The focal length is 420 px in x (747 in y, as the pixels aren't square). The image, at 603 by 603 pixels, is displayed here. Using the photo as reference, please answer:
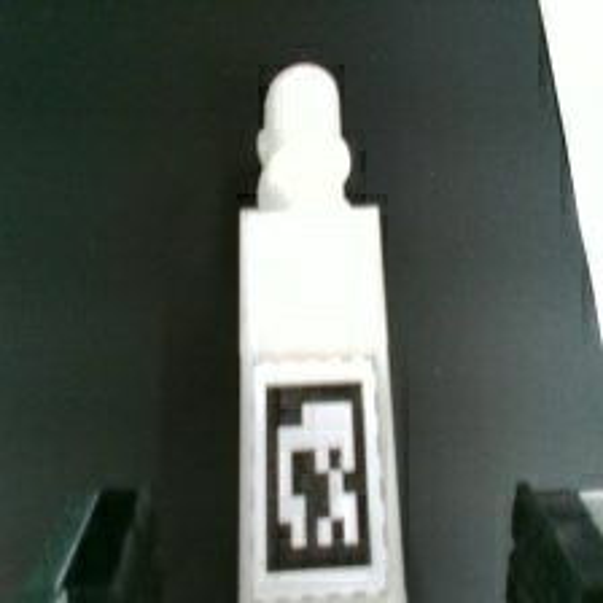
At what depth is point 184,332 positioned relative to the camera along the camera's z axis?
120mm

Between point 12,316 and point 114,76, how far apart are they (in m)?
0.050

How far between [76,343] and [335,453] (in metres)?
0.077

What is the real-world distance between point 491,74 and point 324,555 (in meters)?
0.110

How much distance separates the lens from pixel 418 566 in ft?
0.360

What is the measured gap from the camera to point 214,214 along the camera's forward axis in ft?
0.418

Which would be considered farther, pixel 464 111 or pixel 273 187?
pixel 464 111

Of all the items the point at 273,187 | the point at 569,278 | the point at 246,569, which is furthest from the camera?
the point at 569,278

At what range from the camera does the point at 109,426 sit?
113 millimetres

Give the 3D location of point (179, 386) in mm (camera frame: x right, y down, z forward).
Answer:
(-35, 14, 116)

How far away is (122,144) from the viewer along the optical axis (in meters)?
0.131

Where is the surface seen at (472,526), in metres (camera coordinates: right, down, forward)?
(0.044, 0.034, 0.113)

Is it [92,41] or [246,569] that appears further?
[92,41]

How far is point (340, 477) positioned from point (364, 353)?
0.050 ft

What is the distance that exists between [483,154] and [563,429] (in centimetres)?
5.2

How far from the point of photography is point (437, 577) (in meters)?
0.110

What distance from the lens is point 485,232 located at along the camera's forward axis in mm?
130

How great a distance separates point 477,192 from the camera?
133 millimetres

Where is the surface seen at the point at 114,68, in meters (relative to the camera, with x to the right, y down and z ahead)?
(-0.061, -0.041, 0.136)

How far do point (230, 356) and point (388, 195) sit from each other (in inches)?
2.19

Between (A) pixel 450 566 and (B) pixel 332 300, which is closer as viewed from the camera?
(B) pixel 332 300

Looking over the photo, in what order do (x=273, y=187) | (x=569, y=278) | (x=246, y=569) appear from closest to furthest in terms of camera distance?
(x=246, y=569) < (x=273, y=187) < (x=569, y=278)

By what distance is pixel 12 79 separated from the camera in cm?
13.3
